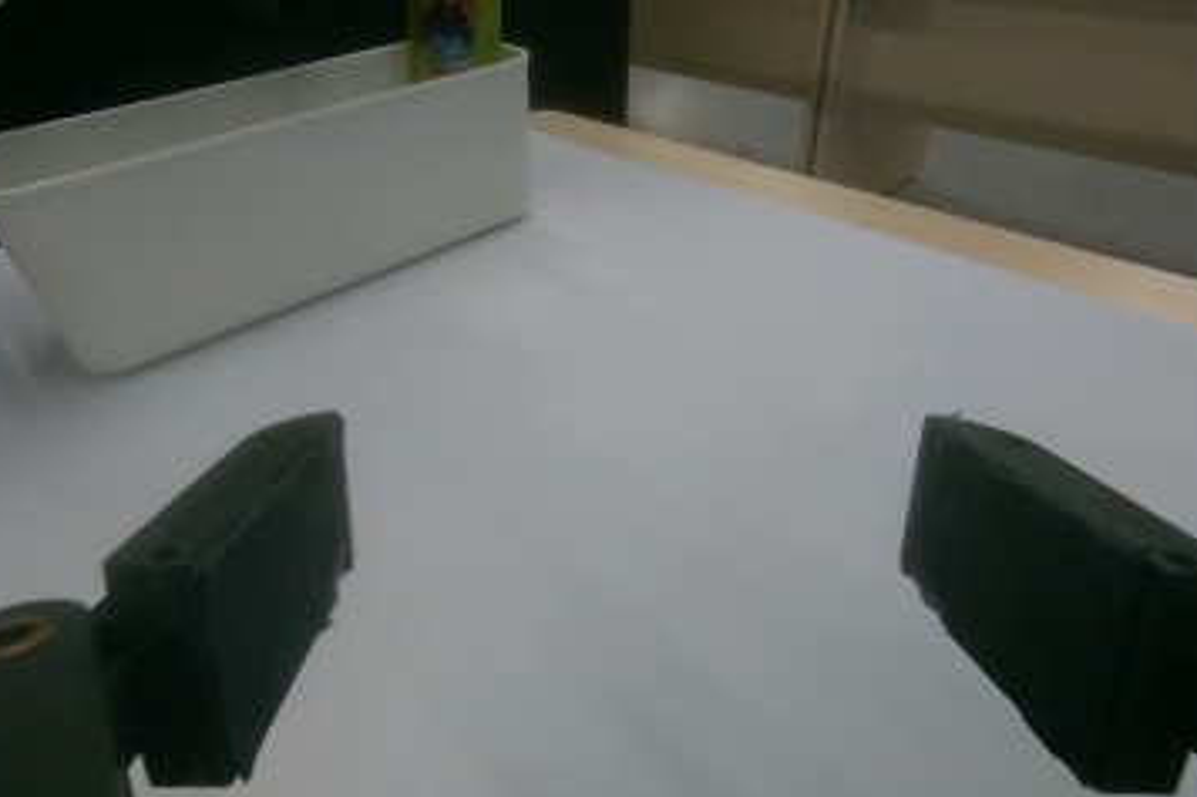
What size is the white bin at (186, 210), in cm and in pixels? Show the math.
True span ≈ 25.8 cm
Edges: (15, 262), (527, 147)
Span in pixels = √((527 - 15)² + (262 - 147)²) = 525 px
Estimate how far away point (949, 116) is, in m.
1.520
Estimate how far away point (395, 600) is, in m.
0.234
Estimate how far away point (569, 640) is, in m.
0.219
